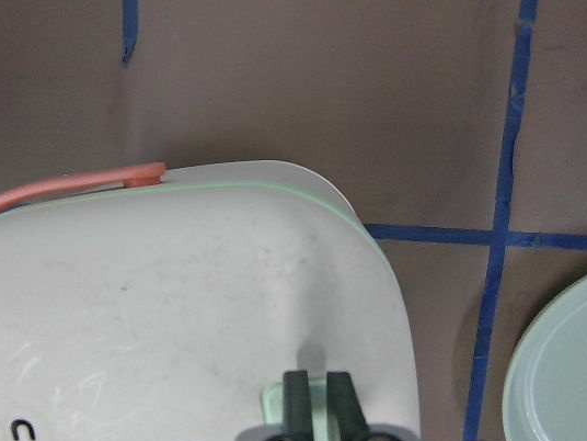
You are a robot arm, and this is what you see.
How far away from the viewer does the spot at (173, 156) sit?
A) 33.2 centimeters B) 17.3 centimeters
A) 33.2 centimeters
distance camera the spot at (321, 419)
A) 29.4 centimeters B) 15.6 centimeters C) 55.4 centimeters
B) 15.6 centimeters
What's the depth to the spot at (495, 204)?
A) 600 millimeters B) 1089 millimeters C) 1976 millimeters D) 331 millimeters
D) 331 millimeters
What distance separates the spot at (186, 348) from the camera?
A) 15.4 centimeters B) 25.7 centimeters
A) 15.4 centimeters
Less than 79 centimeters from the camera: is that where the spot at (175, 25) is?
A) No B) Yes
B) Yes
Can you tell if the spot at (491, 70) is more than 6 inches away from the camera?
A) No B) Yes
B) Yes
